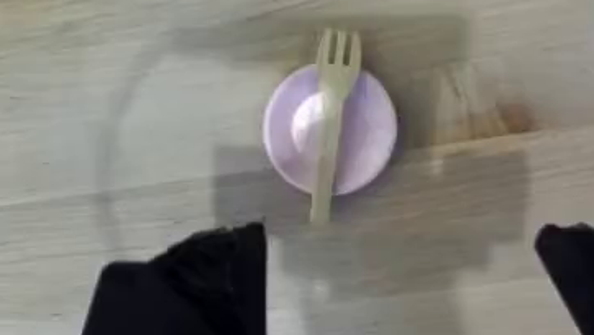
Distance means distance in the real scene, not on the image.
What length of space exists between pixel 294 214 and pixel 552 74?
17.5 cm

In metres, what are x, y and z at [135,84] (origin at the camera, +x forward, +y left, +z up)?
(0.370, 0.101, 0.051)

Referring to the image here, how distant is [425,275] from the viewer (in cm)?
38.1

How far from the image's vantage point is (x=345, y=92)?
353 millimetres

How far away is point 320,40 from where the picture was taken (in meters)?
0.367

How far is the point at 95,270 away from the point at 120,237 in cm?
2.8

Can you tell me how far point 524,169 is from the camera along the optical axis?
37.3 centimetres

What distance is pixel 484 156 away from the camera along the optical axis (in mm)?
372

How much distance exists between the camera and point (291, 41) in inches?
14.43

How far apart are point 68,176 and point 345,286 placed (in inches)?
7.54

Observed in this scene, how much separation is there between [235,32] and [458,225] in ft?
0.599

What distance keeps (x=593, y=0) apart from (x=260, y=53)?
0.197 meters

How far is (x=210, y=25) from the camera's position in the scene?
1.201 ft

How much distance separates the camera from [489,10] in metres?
0.363

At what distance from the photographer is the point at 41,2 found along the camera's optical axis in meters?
0.366

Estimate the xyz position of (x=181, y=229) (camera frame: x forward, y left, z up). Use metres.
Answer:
(0.380, 0.075, -0.040)

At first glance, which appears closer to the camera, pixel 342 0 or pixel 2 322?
pixel 342 0

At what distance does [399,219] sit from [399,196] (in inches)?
0.57

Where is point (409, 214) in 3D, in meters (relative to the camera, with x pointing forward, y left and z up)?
(0.377, -0.070, -0.029)

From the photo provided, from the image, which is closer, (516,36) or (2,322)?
(516,36)
